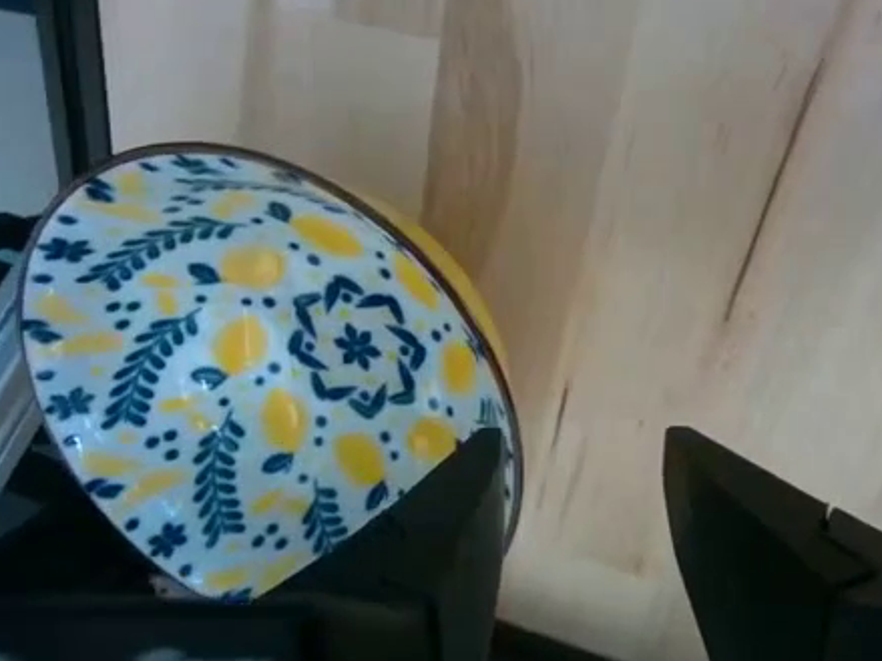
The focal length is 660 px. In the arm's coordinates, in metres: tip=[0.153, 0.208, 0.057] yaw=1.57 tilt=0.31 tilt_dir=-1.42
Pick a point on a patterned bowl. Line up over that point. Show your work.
Patterned bowl: at (262, 342)
Going straight down, the gripper lands at: (657, 330)
Error right in the picture ≈ -0.105 m
Error up in the picture ≈ -0.009 m
Picture right, in the arm's axes = (cos(yaw), sin(yaw)) = (cos(1.57), sin(1.57)) = (0.001, 1.000)
Picture up, in the arm's axes = (-sin(yaw), cos(yaw)) = (-1.000, 0.001)
Move = error right * picture right + error up * picture up = -0.105 * (0.001, 1.000) + (-0.009) * (-1.000, 0.001) = (0.009, -0.105) m
New position = tip + move = (0.153, 0.208) + (0.009, -0.105) = (0.162, 0.103) m
Length of the move = sqrt(0.009^2 + (-0.105)^2) = 0.105 m
Lined up before moving (within 0.02 m)? 0.105 >= 0.02, so no
